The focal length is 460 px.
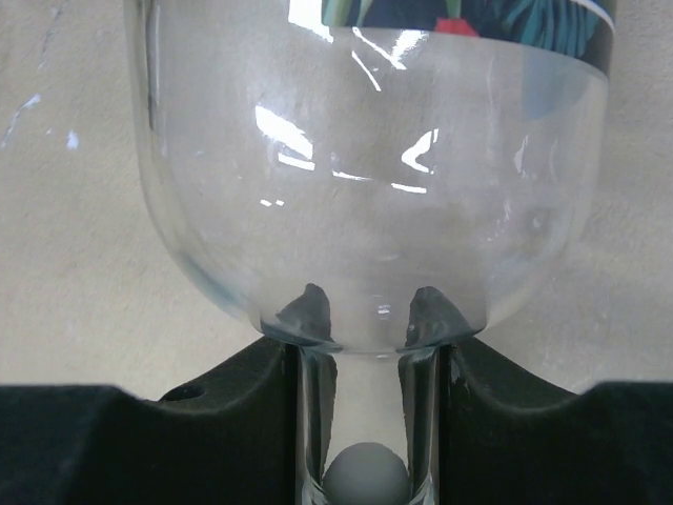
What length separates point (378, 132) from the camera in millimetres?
141

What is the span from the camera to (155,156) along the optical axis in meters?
0.160

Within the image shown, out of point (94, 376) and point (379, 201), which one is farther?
point (94, 376)

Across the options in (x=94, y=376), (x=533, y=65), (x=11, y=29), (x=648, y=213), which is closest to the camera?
(x=533, y=65)

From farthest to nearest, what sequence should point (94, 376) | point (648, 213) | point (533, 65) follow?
point (94, 376) → point (648, 213) → point (533, 65)

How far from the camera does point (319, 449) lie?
4.30 inches

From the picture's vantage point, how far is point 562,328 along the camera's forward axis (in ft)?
0.554

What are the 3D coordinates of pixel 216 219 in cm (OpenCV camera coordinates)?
(-4.0, -1.1, 15.7)

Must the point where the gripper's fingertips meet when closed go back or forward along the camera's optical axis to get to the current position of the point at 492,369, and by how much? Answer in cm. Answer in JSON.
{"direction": "back", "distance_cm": 6.4}

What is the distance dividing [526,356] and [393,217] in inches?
3.26

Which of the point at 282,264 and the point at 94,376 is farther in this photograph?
the point at 94,376

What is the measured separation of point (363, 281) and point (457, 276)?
0.032m

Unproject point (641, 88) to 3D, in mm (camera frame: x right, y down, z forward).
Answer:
(101, -54, 143)

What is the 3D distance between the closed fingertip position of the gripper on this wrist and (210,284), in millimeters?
58

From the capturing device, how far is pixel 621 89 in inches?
5.69

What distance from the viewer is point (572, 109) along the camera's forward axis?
5.28 inches

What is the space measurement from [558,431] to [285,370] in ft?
0.192

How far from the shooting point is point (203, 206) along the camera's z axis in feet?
0.516

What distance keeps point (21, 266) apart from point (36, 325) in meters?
0.029

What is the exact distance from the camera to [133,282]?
20.8 cm

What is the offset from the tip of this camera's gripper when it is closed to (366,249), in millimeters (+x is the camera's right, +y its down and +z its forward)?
(-1, -19, 1)

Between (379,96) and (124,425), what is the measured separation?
0.121 meters

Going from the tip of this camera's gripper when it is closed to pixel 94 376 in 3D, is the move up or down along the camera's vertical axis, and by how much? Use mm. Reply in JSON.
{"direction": "down", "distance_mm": 42}

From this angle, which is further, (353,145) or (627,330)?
(627,330)

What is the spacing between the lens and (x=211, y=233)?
6.26 inches

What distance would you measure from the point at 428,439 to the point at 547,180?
0.086 metres

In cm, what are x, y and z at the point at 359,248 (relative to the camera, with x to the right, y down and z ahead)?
(0.8, -0.1, 15.0)
